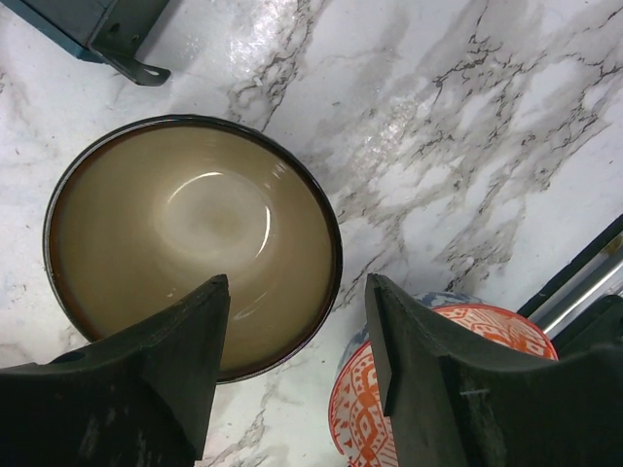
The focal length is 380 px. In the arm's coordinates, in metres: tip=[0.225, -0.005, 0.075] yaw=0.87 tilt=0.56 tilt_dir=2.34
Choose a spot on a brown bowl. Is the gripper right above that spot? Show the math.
Brown bowl: at (176, 201)
Going straight down, the gripper lands at: (298, 269)
Offset right in the image ≈ -0.058 m
Offset up in the image ≈ 0.025 m
Image right, in the arm's axes = (cos(yaw), sin(yaw)) = (cos(0.87), sin(0.87)) = (0.645, 0.764)
Image up, in the arm's axes = (-sin(yaw), cos(yaw)) = (-0.764, 0.645)
Move = offset right × image right + offset up × image up = -0.058 × (0.645, 0.764) + 0.025 × (-0.764, 0.645) = (-0.057, -0.028) m
Goal = tip + move = (0.225, -0.005) + (-0.057, -0.028) = (0.168, -0.033) m
Distance to move = √((-0.057)² + (-0.028)²) = 0.064 m
Lined up (within 0.02 m)? 0.064 ≥ 0.02, so no
